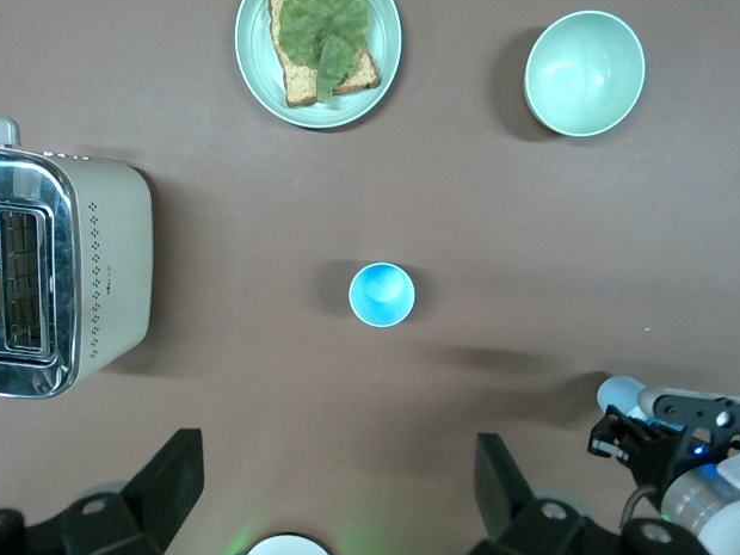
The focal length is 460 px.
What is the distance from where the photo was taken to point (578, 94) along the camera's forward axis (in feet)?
1.88

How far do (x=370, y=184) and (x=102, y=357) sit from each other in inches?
15.01

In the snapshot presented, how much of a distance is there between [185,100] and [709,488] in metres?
0.69

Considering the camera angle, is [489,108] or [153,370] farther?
[153,370]

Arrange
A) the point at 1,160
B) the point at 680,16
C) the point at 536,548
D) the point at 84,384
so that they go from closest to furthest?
the point at 536,548, the point at 1,160, the point at 680,16, the point at 84,384

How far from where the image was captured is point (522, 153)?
596mm

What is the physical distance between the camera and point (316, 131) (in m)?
0.59

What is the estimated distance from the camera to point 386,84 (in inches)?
22.32

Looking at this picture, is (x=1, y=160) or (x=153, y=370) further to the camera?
(x=153, y=370)

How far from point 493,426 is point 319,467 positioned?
0.859 ft

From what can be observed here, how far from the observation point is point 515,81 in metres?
0.58

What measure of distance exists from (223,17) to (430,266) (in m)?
0.41

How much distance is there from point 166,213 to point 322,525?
1.679 ft

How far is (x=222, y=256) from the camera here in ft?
2.05

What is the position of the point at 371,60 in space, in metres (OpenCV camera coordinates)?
(0.002, -0.263, 0.561)

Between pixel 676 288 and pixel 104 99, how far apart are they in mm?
795

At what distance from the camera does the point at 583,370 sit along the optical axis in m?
0.65

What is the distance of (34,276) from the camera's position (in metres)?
0.47

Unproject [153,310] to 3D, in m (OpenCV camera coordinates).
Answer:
(-0.301, 0.047, 0.639)

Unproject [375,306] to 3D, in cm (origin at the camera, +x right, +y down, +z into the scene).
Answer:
(0.7, 3.8, 61.5)

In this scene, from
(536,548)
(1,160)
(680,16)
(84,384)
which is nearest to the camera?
(536,548)

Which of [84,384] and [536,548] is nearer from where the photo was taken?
[536,548]

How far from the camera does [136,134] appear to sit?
0.60 m
